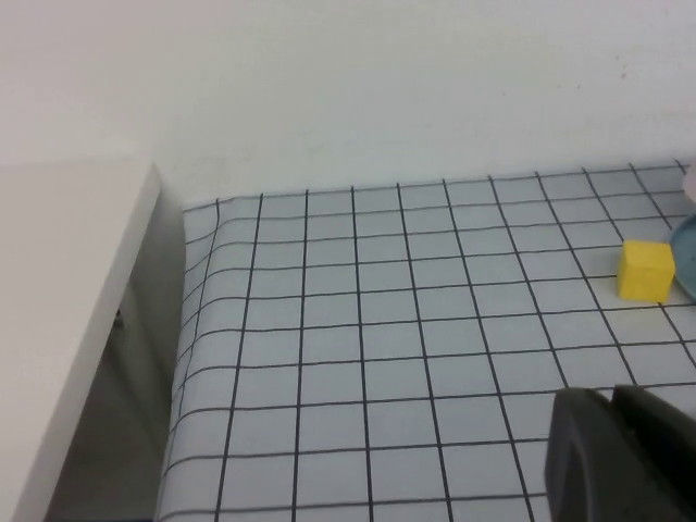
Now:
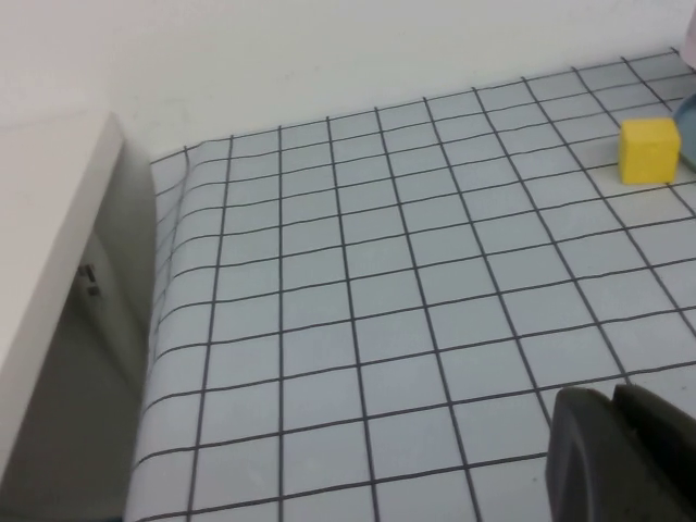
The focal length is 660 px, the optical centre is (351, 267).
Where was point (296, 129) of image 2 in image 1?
[322, 196]
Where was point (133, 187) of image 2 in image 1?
[162, 229]
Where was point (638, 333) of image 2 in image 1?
hidden
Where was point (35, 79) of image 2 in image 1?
[86, 126]
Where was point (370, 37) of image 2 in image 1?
[401, 123]
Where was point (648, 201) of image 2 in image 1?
[640, 319]
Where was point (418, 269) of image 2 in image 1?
[426, 359]
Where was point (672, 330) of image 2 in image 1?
hidden
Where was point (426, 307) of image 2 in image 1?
[432, 399]
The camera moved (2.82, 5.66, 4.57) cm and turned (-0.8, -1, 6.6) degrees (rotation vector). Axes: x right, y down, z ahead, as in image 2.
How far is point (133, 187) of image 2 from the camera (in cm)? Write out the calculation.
Same point in image 1: (162, 229)
Lens distortion: small
With the camera's turn undone = (162, 229) rotated by (0.8, 1, -6.6) degrees = (171, 241)
Parallax in y = 241 - 187 = 54 px
Pixels from centre = 241 - 267 = -26 px
Depth = (focal length * move down - pixels from centre * move ahead) / parallax = (660 * 5.66 - (-26) * 4.57) / 54 = (3735.6 - (-118.82)) / 54 = 3854.42 / 54 = 71.4 cm
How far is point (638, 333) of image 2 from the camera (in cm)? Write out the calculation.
Same point in image 1: hidden, so can't triangulate
Estimated depth ≈ 40.6 cm
